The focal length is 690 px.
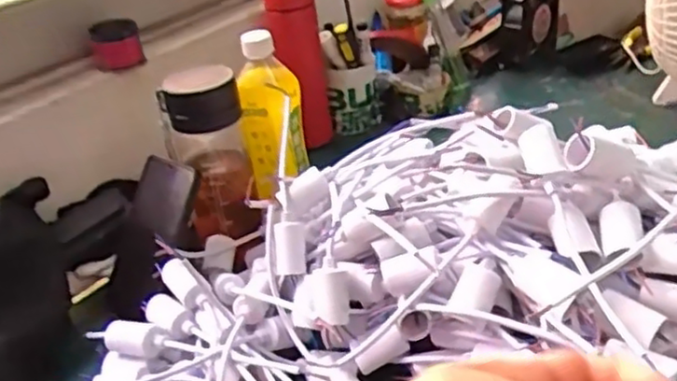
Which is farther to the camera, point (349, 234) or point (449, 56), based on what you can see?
point (449, 56)

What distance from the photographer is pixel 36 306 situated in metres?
0.63

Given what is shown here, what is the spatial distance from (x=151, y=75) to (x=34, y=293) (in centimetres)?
27.6

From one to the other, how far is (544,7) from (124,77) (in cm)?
65.5

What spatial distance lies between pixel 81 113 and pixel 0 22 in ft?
0.39

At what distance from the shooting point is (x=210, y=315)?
60.4 cm

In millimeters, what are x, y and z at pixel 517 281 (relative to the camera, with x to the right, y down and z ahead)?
(127, 65, 491)

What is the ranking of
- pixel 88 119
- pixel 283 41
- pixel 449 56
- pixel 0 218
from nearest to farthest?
pixel 0 218, pixel 88 119, pixel 283 41, pixel 449 56

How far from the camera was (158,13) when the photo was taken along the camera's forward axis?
85.7 centimetres

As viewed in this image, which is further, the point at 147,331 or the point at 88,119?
the point at 88,119

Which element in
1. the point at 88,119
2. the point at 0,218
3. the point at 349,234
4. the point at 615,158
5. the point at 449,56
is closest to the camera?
the point at 615,158

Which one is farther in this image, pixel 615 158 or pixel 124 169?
pixel 124 169

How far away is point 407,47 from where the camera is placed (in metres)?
1.01

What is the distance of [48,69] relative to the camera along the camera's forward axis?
0.75 meters

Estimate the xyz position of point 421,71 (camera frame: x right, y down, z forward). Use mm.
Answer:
(122, -174, 1011)

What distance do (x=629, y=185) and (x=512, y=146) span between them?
0.308 ft

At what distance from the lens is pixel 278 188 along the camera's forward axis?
0.61m

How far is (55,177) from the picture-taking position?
722mm

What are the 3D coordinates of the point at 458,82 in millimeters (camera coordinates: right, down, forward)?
(187, -168, 1078)

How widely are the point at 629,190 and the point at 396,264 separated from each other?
0.603 feet

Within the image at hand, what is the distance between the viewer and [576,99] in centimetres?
100.1

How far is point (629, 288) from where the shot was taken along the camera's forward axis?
0.49m

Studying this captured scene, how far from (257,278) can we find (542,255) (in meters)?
0.26
